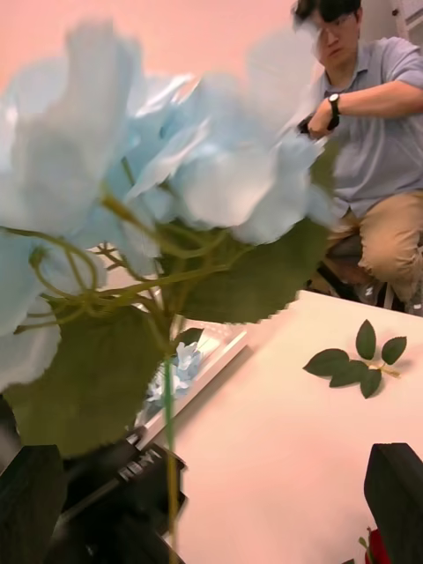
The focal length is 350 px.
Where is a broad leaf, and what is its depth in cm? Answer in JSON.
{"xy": [391, 351], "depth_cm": 46.9}
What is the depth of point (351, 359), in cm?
51.3
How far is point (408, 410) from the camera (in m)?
0.415
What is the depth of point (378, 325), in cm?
55.2
